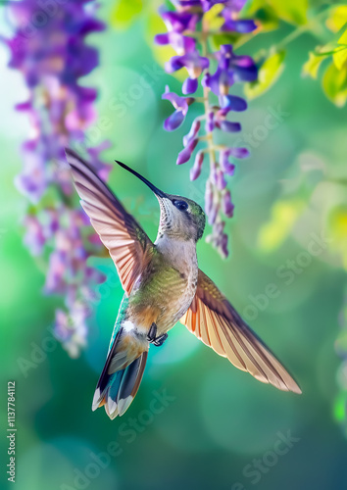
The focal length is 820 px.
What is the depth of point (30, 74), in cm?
28.2
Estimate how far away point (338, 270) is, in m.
0.313
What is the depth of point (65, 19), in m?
0.281
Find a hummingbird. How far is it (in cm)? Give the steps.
Position in the image: (162, 290)
Edge pixels: (70, 149), (283, 390)
Size in pixels = √((283 − 70)² + (390 − 149)²) = 322 px
Real size ≈ 10.2 cm
Distance = focal length × real size / size in pixels = 820 × 10.2 / 322 = 26.0 cm
